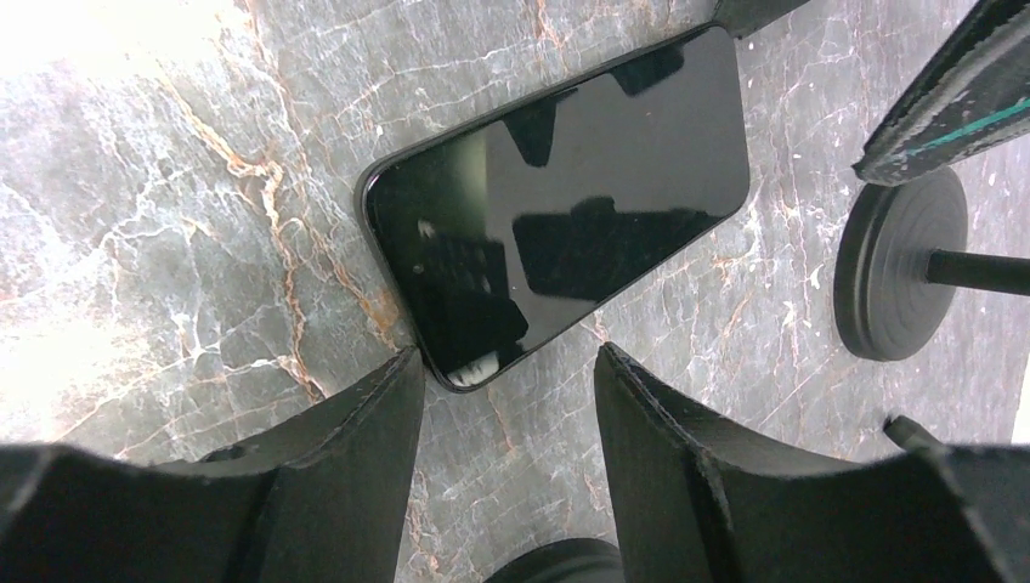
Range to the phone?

15.5 cm

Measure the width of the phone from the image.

7.1 cm

